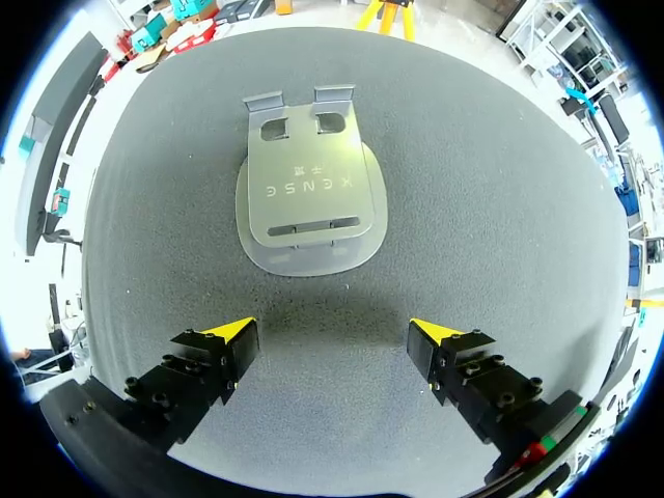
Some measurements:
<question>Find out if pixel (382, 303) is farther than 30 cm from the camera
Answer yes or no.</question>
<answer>no</answer>
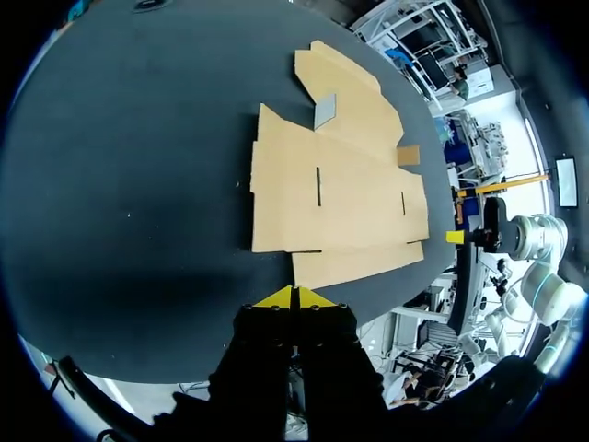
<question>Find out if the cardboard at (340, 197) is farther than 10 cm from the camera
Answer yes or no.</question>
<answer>yes</answer>
